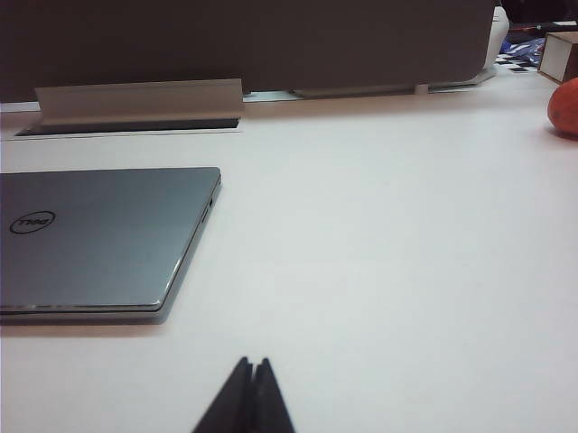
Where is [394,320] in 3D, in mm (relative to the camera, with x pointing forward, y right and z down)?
(294, 72, 76)

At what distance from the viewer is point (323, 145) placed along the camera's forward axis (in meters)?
0.573

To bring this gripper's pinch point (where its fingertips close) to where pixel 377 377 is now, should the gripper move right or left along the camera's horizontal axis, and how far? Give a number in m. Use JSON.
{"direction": "right", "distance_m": 0.061}

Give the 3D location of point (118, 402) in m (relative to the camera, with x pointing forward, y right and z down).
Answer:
(0.251, -0.107, 0.114)

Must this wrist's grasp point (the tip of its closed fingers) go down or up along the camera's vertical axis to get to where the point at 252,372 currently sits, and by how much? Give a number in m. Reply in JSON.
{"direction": "down", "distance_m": 0.064}

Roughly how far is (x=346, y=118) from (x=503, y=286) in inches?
16.21

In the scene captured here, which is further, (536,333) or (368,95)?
(368,95)

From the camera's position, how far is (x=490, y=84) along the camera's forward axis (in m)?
0.777

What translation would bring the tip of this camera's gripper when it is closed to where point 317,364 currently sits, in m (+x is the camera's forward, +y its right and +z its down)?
(0.170, 0.024, 0.060)

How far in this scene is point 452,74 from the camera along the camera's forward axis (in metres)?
0.718

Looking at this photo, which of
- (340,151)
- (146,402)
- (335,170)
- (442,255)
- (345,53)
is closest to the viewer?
(146,402)

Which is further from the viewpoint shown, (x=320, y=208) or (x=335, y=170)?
(x=335, y=170)

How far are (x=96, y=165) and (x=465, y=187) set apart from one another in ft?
1.543

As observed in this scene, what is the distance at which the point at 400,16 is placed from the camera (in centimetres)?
66.7

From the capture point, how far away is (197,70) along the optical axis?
0.724m

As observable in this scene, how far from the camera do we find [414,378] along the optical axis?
0.253m

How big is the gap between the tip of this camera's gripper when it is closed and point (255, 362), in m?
0.186

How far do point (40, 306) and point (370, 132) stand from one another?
18.39 inches

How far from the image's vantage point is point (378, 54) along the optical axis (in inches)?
27.61

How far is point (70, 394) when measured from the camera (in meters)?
0.257

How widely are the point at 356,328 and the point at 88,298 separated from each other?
196mm

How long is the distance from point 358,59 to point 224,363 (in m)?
0.590

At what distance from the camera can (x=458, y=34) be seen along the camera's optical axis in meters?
0.681

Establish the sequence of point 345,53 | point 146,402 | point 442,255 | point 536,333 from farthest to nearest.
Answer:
point 345,53, point 442,255, point 536,333, point 146,402

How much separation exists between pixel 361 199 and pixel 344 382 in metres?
0.226

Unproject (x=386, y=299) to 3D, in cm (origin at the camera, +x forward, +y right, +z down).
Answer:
(31.1, 7.0, 6.4)

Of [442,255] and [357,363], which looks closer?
[357,363]
